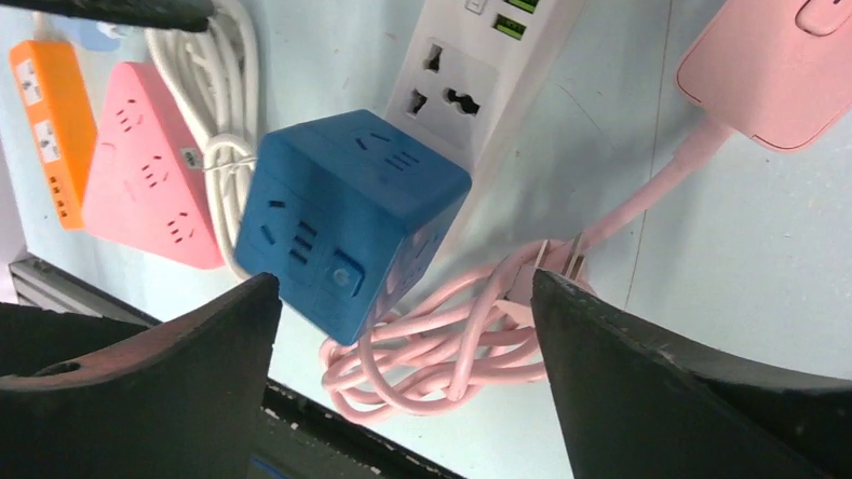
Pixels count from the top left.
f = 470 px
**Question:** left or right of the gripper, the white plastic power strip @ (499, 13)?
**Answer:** From what I can see, right.

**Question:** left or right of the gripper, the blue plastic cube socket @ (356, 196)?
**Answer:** From what I can see, left.

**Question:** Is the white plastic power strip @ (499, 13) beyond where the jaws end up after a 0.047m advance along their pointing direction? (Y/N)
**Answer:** Y.

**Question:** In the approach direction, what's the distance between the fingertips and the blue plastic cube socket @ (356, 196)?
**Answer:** Still 0.017m.

